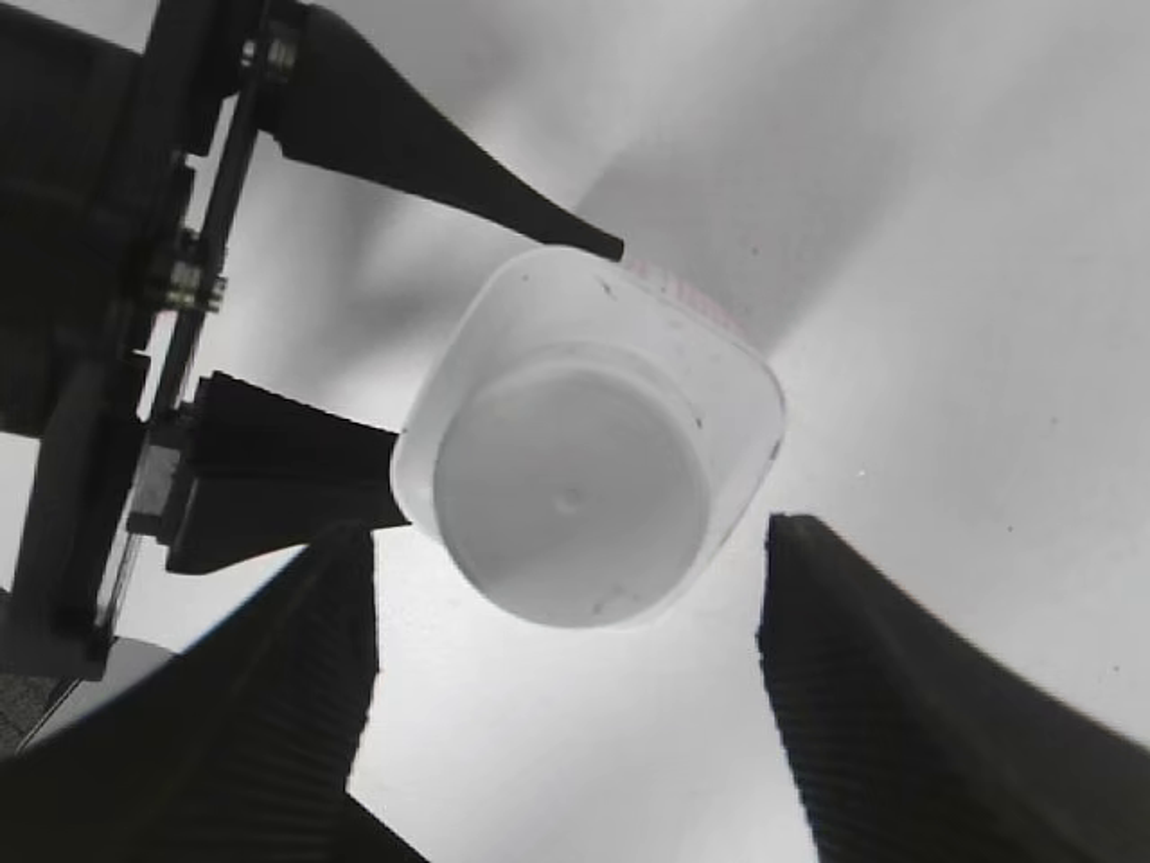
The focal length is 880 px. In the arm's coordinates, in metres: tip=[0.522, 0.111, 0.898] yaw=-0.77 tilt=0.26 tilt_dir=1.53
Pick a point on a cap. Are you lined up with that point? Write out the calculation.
Cap: pixel (572, 491)
Spot straight below the gripper: (572, 580)
Gap right in the image ≈ -0.001 m
Gap up in the image ≈ 0.013 m
Image right, in the arm's axes = (cos(yaw), sin(yaw)) = (cos(-0.77), sin(-0.77)) = (0.718, -0.696)
Image up, in the arm's axes = (-sin(yaw), cos(yaw)) = (0.696, 0.718)
Move = gap right * image right + gap up * image up = -0.001 * (0.718, -0.696) + 0.013 * (0.696, 0.718) = (0.008, 0.010) m
Target = tip + move = (0.522, 0.111) + (0.008, 0.010) = (0.530, 0.121) m
Length of the move = sqrt(0.008^2 + 0.010^2) = 0.013 m
Lined up (within 0.02 m)? 0.013 < 0.02, so yes
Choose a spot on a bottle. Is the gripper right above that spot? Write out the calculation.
Bottle: pixel (719, 385)
Spot straight below the gripper: (572, 580)
Gap right in the image ≈ 0.019 m
Gap up in the image ≈ 0.023 m
Image right, in the arm's axes = (cos(yaw), sin(yaw)) = (cos(-0.77), sin(-0.77)) = (0.718, -0.696)
Image up, in the arm's axes = (-sin(yaw), cos(yaw)) = (0.696, 0.718)
Move = gap right * image right + gap up * image up = 0.019 * (0.718, -0.696) + 0.023 * (0.696, 0.718) = (0.030, 0.003) m
Target = tip + move = (0.522, 0.111) + (0.030, 0.003) = (0.552, 0.114) m
Length of the move = sqrt(0.030^2 + 0.003^2) = 0.030 m
Lined up (within 0.02 m)? 0.030 >= 0.02, so no
